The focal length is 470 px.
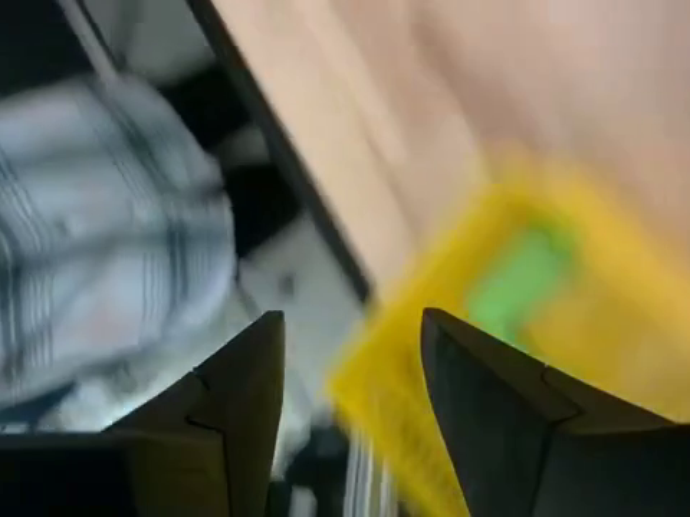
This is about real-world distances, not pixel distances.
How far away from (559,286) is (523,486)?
0.450 feet

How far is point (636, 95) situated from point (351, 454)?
19.4cm

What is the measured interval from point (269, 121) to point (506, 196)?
15.9 centimetres

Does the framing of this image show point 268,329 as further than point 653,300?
No

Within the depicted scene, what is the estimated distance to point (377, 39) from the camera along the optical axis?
7.91 inches

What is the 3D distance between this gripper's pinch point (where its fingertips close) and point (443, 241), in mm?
59

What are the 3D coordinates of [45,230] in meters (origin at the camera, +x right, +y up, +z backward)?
(-0.328, 0.031, -0.489)

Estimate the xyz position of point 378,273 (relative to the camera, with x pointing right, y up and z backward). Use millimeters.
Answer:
(18, -8, -256)

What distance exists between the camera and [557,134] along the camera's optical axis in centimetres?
16.7

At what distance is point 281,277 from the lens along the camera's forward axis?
1.51 metres

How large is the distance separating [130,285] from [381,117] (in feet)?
1.39

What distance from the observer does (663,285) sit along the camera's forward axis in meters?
0.17

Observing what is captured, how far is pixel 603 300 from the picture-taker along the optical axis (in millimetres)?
181

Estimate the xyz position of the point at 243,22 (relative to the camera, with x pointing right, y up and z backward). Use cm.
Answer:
(-5.6, 13.0, -25.2)

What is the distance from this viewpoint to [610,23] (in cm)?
14.4

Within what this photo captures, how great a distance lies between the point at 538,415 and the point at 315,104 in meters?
0.21

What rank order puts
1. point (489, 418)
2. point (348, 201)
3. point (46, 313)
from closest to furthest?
point (489, 418)
point (348, 201)
point (46, 313)

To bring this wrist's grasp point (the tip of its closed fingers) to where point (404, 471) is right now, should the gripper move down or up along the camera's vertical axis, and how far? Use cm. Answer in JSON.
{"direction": "down", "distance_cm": 8.2}

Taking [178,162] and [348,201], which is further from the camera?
[178,162]

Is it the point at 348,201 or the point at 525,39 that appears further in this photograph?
the point at 348,201

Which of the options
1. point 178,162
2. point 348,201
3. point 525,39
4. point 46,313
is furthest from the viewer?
point 178,162

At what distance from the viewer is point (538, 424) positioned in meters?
0.06

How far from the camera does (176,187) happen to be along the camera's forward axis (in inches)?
22.33

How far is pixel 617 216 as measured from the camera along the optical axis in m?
0.16

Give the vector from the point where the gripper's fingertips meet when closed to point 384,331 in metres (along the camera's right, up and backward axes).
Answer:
(0.014, -0.016, -0.109)

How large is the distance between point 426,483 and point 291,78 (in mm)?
212

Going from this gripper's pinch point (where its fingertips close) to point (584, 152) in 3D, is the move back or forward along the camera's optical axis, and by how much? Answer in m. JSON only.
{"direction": "forward", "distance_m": 0.053}
